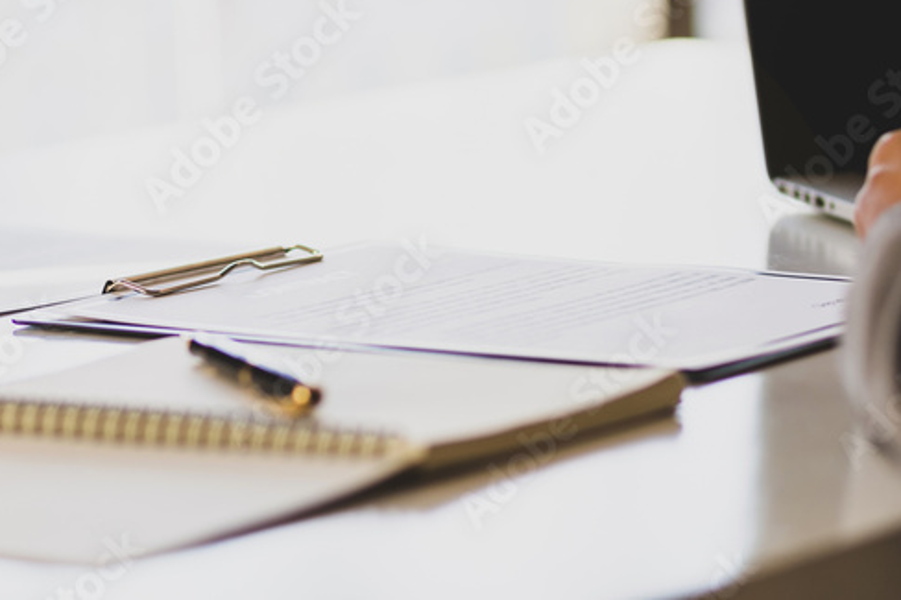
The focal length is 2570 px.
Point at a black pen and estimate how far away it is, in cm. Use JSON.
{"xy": [253, 373], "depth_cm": 89.9}
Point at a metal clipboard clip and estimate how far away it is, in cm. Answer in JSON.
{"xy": [213, 270], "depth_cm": 111.7}
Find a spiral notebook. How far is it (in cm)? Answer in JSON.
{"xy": [148, 451], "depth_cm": 85.1}
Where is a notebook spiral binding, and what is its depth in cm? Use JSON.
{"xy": [150, 425], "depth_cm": 85.9}
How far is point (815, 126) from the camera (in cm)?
131.3
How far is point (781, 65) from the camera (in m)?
1.327
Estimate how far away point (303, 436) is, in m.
0.841
